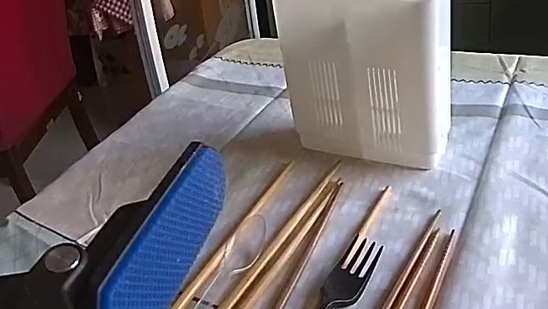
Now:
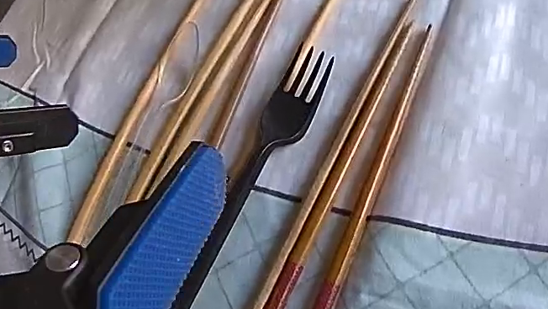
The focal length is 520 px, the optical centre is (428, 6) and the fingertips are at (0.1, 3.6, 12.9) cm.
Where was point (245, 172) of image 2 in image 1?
out of view
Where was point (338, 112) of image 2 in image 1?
[384, 287]
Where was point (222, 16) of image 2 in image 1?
[281, 217]
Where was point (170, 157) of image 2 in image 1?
out of view
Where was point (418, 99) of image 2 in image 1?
[447, 278]
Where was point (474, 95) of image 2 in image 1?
[490, 274]
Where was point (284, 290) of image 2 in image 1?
out of view
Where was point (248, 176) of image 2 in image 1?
out of view
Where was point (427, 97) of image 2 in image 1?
[454, 276]
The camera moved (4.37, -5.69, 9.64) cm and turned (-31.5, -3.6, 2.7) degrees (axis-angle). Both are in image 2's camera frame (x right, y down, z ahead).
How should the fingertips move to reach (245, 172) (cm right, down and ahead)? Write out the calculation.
In image 1: out of view, so can't triangulate
Estimated depth ≈ 23.6 cm
Right of the camera ≈ -9.1 cm
Down from the camera ≈ 8.1 cm
Offset = (right, down, depth) − fingertips = (-9.1, 8.1, 23.6) − (0.1, 3.6, 12.9) = (-9.2, 4.5, 10.7) cm
Would the fingertips close on that exact spot? no
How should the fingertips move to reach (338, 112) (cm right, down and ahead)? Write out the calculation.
In image 1: (384, 287)
Lens distortion: too large to triangulate
Estimated depth ≈ 26.2 cm
Right of the camera ≈ -4.7 cm
Down from the camera ≈ 5.4 cm
Offset = (right, down, depth) − fingertips = (-4.7, 5.4, 26.2) − (0.1, 3.6, 12.9) = (-4.8, 1.8, 13.3) cm
Would the fingertips close on that exact spot? no
